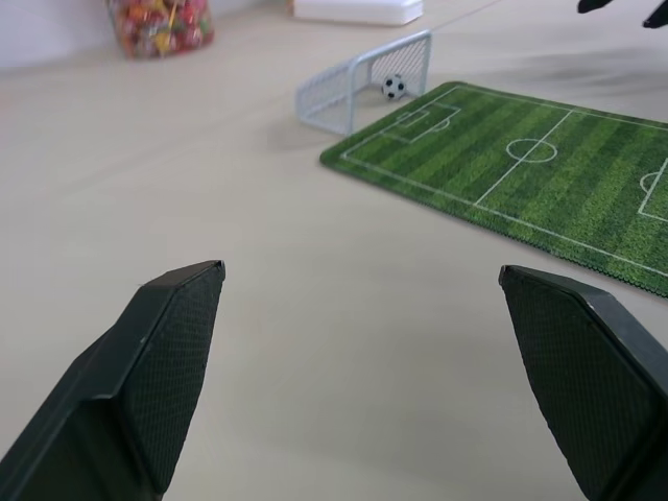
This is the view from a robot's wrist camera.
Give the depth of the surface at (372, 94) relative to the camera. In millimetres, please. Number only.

395

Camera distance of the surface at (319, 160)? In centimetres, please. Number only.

30.4

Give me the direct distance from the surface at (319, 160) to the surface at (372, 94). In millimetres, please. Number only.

132

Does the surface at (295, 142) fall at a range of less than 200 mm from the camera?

no

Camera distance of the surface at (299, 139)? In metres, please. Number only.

0.338

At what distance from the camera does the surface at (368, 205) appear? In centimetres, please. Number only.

25.6

